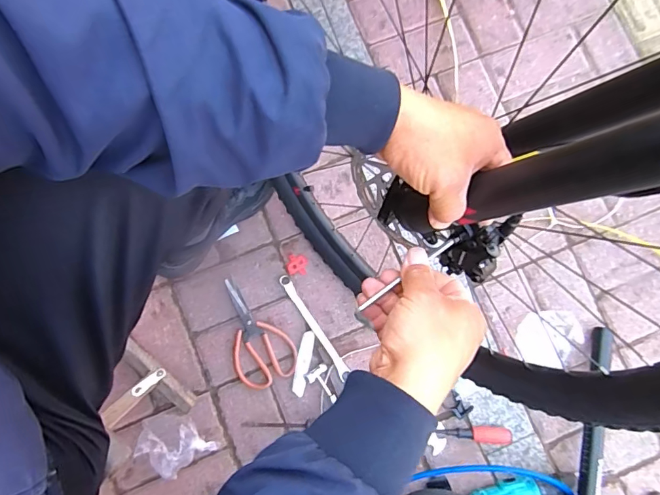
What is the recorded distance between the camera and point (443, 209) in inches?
13.48

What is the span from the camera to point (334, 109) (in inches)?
11.62

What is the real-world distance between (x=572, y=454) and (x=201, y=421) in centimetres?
65.0

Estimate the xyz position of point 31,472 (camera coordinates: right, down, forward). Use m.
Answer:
(-0.153, 0.115, 0.228)

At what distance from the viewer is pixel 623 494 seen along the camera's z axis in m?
0.773

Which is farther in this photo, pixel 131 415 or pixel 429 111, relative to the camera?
pixel 131 415

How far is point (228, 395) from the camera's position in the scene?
2.556ft

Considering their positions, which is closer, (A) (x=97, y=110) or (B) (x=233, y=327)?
(A) (x=97, y=110)

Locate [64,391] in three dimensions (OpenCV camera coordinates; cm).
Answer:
(-24.5, 13.3, 41.1)

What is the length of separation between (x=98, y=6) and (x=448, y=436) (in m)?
0.785

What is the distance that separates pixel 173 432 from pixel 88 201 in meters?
0.539

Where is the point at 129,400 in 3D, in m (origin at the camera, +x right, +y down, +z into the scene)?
(-0.313, 0.239, 0.697)

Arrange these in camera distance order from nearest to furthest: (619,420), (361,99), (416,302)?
(361,99) → (416,302) → (619,420)

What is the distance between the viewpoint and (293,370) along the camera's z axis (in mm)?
784

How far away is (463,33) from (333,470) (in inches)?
33.07

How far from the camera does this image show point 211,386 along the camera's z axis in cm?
78.0

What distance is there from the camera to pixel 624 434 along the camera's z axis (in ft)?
2.608

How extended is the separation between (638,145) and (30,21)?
309mm

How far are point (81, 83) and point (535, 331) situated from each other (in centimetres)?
77.1

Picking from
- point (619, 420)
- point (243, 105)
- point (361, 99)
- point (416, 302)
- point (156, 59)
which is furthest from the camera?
point (619, 420)

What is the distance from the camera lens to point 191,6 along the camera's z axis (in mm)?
243

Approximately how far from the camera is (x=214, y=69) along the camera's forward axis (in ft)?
0.831

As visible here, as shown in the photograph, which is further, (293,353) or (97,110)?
(293,353)
